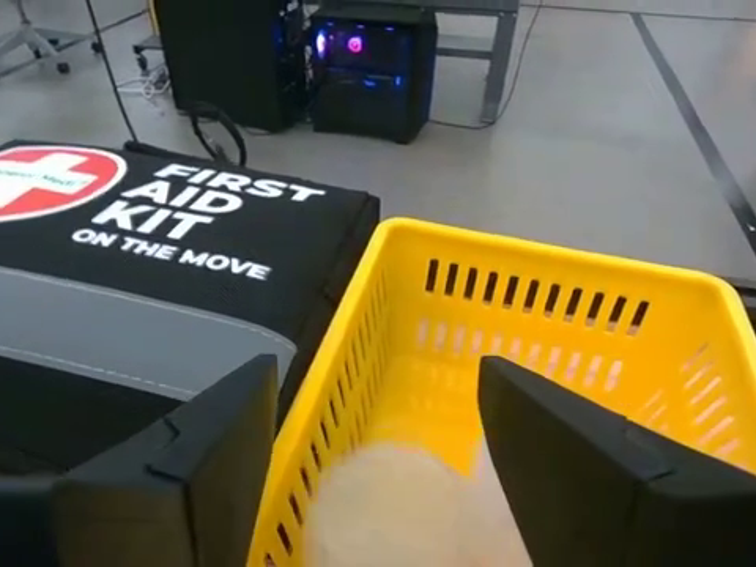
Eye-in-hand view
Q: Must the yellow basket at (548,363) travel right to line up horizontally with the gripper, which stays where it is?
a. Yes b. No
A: b
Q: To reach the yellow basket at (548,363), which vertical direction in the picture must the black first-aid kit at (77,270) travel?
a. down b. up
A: a
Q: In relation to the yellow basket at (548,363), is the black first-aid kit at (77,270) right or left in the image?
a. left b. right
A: a
